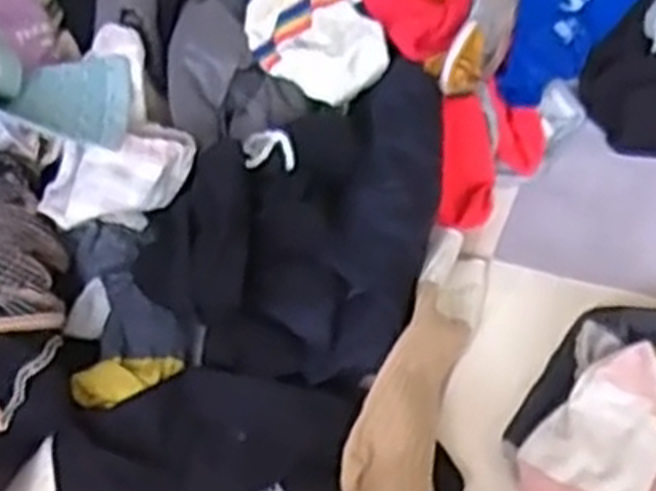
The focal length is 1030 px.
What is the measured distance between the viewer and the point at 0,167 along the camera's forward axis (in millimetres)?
614

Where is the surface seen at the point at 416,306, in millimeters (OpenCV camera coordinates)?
(50, 34, 584)

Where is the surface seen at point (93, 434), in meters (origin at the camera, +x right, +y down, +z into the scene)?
(-0.130, 0.105, 0.573)

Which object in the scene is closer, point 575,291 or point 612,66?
point 575,291

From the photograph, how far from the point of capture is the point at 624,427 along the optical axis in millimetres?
537

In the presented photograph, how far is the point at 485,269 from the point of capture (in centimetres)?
65.2

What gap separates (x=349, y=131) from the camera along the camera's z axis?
2.033 feet

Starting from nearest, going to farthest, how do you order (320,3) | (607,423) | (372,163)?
(607,423), (372,163), (320,3)

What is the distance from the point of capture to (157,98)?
2.107ft

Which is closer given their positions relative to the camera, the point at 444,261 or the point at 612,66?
the point at 444,261

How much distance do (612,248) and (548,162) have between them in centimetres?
8.2

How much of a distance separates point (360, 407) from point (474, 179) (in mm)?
205

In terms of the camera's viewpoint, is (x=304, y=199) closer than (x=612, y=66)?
Yes

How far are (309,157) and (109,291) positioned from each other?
14.5 centimetres

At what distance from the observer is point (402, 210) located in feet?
1.931

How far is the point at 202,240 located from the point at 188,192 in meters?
0.037

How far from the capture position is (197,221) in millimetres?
591

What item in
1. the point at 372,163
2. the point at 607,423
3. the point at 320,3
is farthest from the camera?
the point at 320,3

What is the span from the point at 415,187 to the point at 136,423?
0.207 m

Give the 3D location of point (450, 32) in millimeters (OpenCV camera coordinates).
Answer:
(79, -138, 674)

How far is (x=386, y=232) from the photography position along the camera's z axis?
22.94 inches

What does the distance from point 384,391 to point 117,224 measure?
0.190 meters

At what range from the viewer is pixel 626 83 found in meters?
0.712
